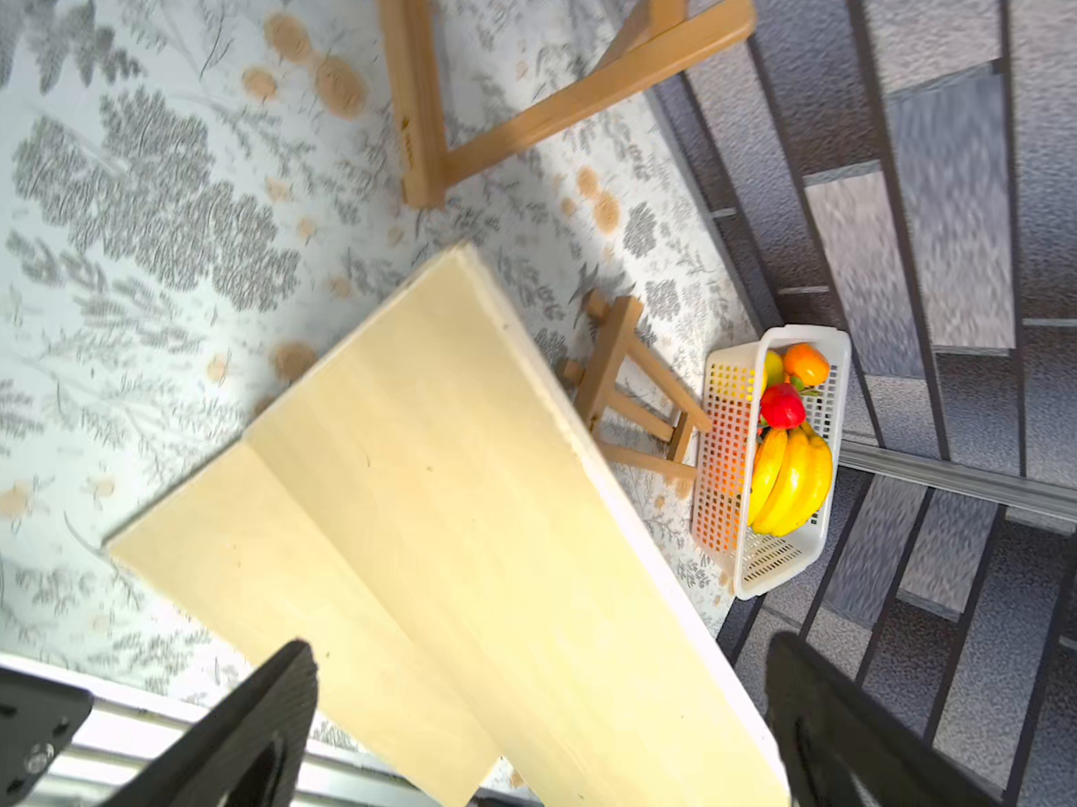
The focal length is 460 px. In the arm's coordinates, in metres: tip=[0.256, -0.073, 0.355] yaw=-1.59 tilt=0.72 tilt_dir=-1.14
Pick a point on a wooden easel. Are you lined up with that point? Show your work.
Wooden easel: at (662, 42)
Where the gripper would land if lowered vertically: (294, 429)
Offset right in the picture ~ 0.195 m
Offset up in the picture ~ 0.208 m
Picture right, in the arm's axes = (cos(yaw), sin(yaw)) = (cos(-1.59), sin(-1.59)) = (-0.019, -1.000)
Picture up, in the arm's axes = (-sin(yaw), cos(yaw)) = (1.000, -0.019)
Move = offset right * picture right + offset up * picture up = 0.195 * (-0.019, -1.000) + 0.208 * (1.000, -0.019) = (0.204, -0.199) m
Goal = tip + move = (0.256, -0.073) + (0.204, -0.199) = (0.460, -0.272) m
Length of the move = sqrt(0.204**2 + (-0.199)**2) = 0.285 m
Lined up (within 0.02 m)? 0.285 >= 0.02, so no
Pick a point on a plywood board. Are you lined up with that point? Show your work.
Plywood board: at (227, 545)
Where the gripper would land if lowered vertically: (294, 429)
Offset right in the picture ~ -0.033 m
Offset up in the picture ~ -0.102 m
Picture right, in the arm's axes = (cos(yaw), sin(yaw)) = (cos(-1.59), sin(-1.59)) = (-0.019, -1.000)
Picture up, in the arm's axes = (-sin(yaw), cos(yaw)) = (1.000, -0.019)
Move = offset right * picture right + offset up * picture up = -0.033 * (-0.019, -1.000) + (-0.102) * (1.000, -0.019) = (-0.101, 0.035) m
Goal = tip + move = (0.256, -0.073) + (-0.101, 0.035) = (0.155, -0.038) m
Length of the move = sqrt((-0.101)**2 + 0.035**2) = 0.107 m
Lined up (within 0.02 m)? 0.107 >= 0.02, so no
